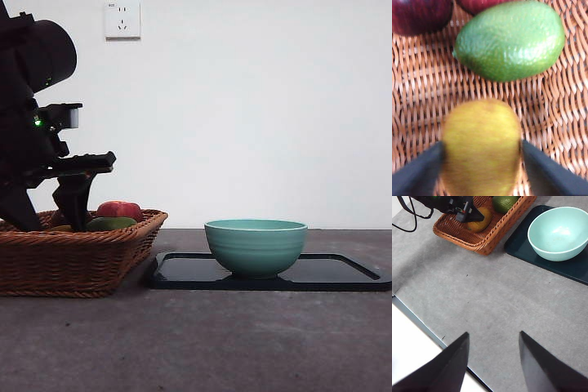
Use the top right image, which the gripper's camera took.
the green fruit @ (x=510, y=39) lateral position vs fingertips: 1.8 cm right
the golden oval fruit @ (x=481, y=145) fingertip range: 0.7 cm
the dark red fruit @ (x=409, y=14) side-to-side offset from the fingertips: 5.2 cm left
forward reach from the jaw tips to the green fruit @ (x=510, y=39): 2.8 cm
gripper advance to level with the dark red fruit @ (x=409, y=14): 4.1 cm
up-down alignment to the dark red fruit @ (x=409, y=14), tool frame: 8.1 cm up
